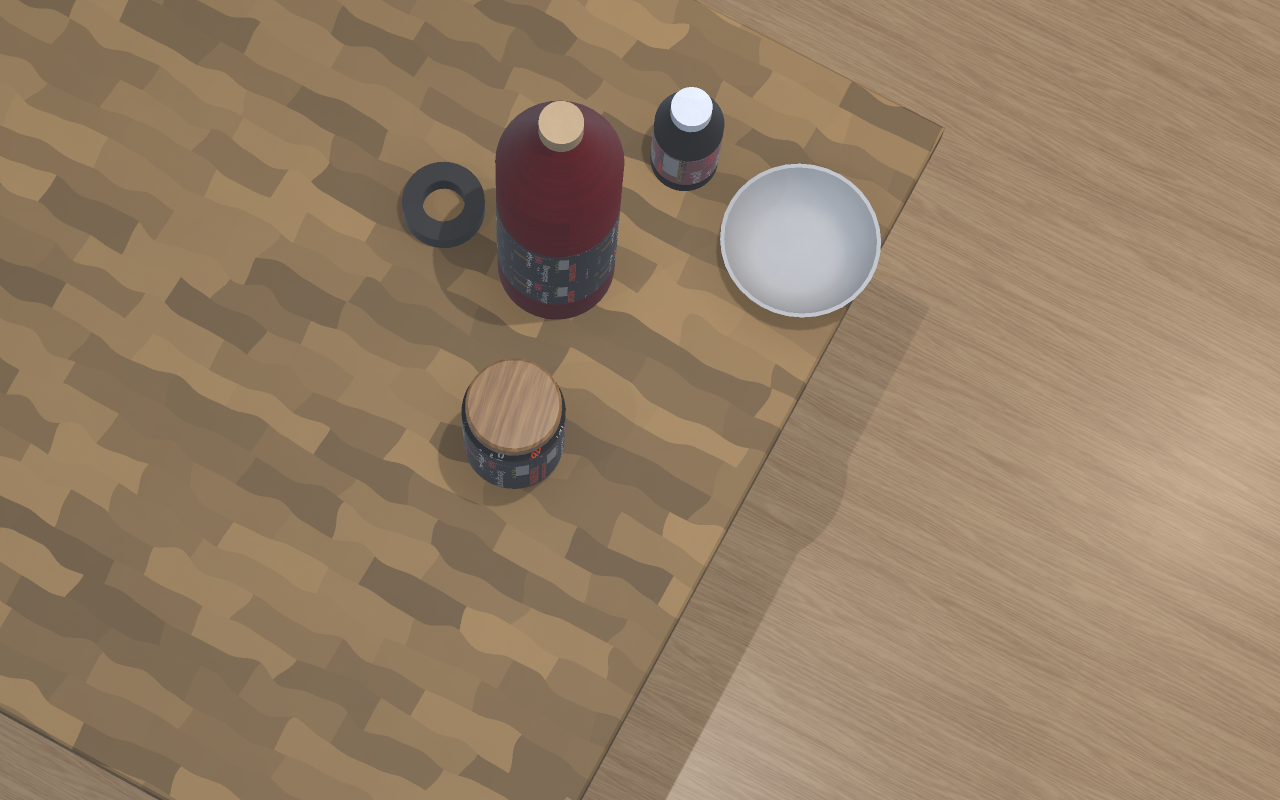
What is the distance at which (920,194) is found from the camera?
3290 mm

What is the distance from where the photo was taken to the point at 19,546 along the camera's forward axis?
2396 millimetres

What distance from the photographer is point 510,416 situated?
2.322m

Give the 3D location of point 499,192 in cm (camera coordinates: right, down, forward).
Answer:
(-9.6, -14.2, 225.6)

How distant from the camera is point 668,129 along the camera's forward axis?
7.868ft

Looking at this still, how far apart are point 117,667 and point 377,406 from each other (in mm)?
268

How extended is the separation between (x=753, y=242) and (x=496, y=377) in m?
0.255

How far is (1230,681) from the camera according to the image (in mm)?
3173

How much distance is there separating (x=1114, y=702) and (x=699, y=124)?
1.015 m

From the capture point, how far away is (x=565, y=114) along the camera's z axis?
216.7 cm

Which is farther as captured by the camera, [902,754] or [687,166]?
[902,754]

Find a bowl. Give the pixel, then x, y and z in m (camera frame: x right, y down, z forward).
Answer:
(800, 240), at (0.120, -0.120, 2.473)

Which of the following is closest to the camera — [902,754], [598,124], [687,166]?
[598,124]

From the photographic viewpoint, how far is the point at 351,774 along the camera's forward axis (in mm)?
2362

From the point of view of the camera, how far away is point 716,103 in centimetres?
241.6

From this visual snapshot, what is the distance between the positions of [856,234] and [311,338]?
16.29 inches

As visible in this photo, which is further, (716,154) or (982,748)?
(982,748)

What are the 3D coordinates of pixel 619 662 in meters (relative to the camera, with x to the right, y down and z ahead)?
(-0.015, 0.190, 2.389)
